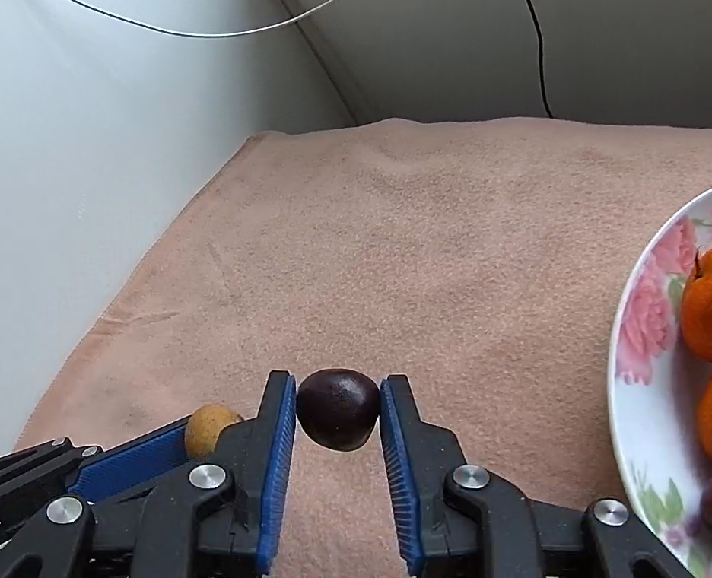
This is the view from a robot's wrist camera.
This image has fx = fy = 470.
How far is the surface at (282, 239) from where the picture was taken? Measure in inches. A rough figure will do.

It's about 13 inches away.

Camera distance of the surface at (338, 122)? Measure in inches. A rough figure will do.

Estimated at 22 inches.

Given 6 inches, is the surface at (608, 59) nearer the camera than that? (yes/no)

No.

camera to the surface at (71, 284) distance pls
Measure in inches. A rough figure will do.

The camera is 13 inches from the surface at (71, 284).

